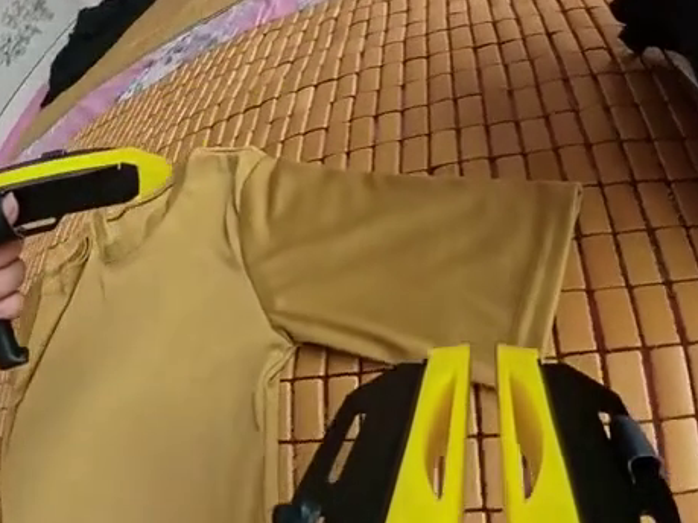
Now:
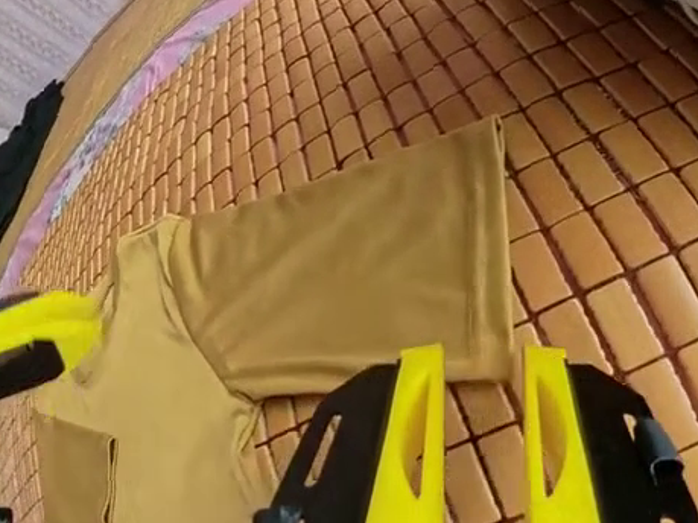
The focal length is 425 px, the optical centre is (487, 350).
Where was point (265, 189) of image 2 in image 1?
[355, 162]
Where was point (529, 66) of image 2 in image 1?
[617, 149]
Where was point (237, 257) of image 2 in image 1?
[313, 212]
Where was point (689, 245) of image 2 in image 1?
[697, 343]
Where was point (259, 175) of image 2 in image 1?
[352, 147]
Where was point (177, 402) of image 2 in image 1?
[208, 318]
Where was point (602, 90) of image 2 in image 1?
[670, 193]
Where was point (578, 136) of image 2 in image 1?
[639, 224]
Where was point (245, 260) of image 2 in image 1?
[319, 218]
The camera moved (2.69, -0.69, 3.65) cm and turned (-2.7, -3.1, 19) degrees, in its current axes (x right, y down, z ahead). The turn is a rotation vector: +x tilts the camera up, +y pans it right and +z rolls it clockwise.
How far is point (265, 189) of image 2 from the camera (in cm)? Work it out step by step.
Match in image 1: (355, 162)
Lens distortion: too large to triangulate
Depth by eye ~ 26.2 cm
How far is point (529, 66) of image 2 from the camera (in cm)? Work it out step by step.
Match in image 1: (617, 149)
Lens distortion: too large to triangulate
Depth by eye ~ 21.2 cm
